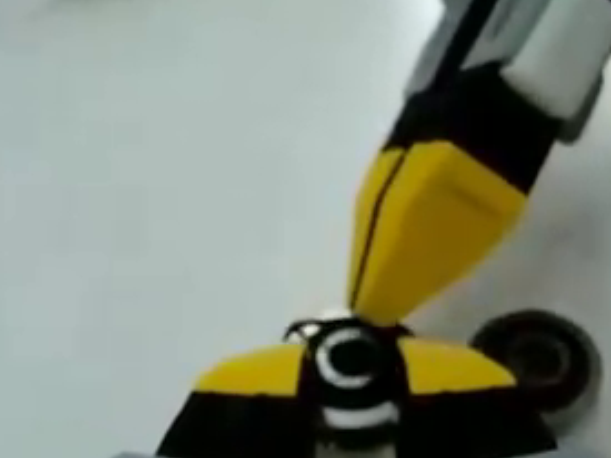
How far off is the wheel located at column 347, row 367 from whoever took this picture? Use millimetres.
128 millimetres
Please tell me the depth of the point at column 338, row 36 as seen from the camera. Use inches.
14.3 inches
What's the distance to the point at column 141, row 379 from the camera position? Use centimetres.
15.0 centimetres
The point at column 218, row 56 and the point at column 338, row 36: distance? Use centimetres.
10.0 centimetres
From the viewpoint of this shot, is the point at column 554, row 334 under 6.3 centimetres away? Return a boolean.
false
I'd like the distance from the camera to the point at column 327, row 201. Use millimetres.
211 millimetres
